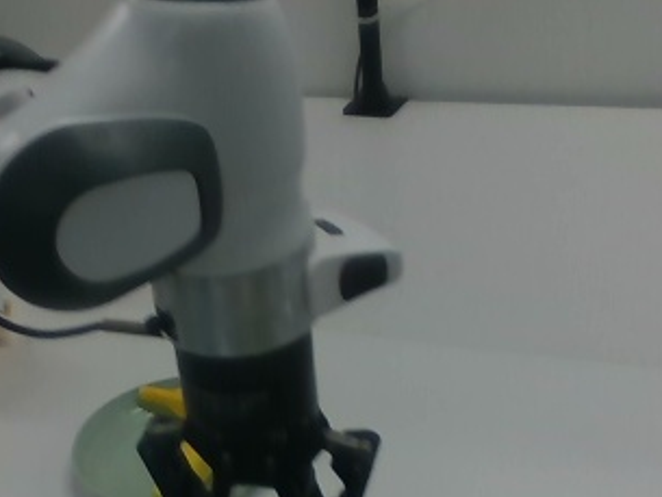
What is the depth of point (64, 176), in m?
0.56
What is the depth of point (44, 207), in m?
0.56
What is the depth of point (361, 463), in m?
0.71
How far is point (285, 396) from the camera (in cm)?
68.7
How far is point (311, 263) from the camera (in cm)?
65.5
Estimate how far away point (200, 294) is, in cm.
64.4
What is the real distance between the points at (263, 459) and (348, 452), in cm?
4.6
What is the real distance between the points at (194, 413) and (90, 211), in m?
0.17
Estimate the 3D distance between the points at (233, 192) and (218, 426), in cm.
14.1
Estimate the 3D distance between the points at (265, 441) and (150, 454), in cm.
7.1
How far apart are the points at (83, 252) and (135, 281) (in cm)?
3.4
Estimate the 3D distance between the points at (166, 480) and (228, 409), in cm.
9.4
